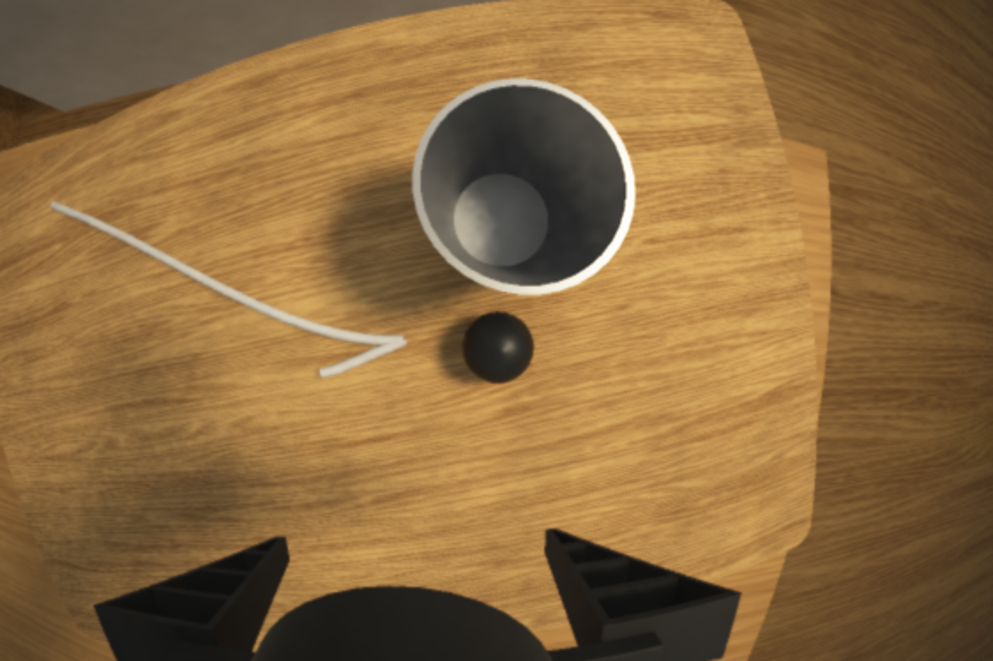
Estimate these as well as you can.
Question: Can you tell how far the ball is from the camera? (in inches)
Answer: Roughly 10 inches

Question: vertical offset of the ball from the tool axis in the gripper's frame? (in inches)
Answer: 2 inches up

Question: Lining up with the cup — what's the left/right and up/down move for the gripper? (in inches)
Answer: 2 inches to the right / 6 inches up

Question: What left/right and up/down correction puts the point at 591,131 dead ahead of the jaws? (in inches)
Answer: 3 inches to the right / 6 inches up

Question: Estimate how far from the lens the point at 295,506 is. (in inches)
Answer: Roughly 12 inches

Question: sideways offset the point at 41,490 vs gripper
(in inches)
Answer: 13 inches to the left

